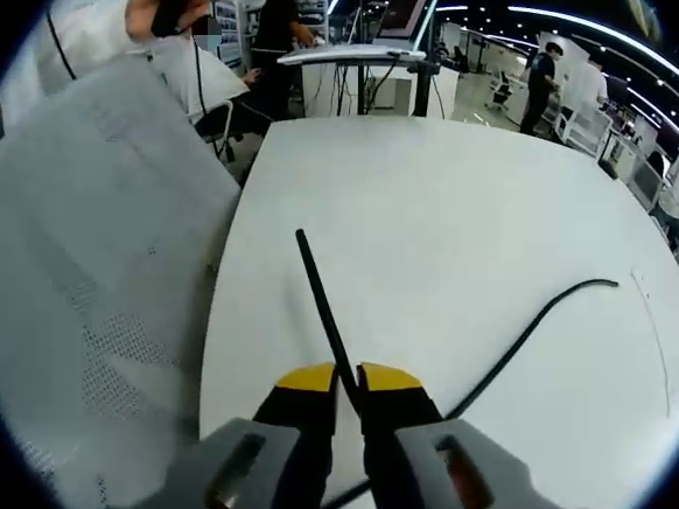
1. How far off is the surface at (509, 340) from the surface at (216, 214)?
a) 59.6 centimetres
b) 30.9 centimetres
b
2. How far off is the surface at (473, 84) from the surface at (421, 229)?
a) 527.1 centimetres
b) 311.9 centimetres
a
3. How far off is the surface at (473, 253) from the surface at (280, 297)?
a) 32.4 centimetres
b) 17.7 centimetres
b
4. How far does the camera sit from the surface at (473, 253)?
a) 10.1 centimetres
b) 4.9 centimetres
c) 20.8 centimetres
c
5. Which is farther out, the surface at (216, 214) or the surface at (280, 297)?
a) the surface at (216, 214)
b) the surface at (280, 297)
a
6. I want to know how far the surface at (509, 340) is from the camera.
a) 7.3 centimetres
b) 3.6 centimetres
c) 15.0 centimetres
c
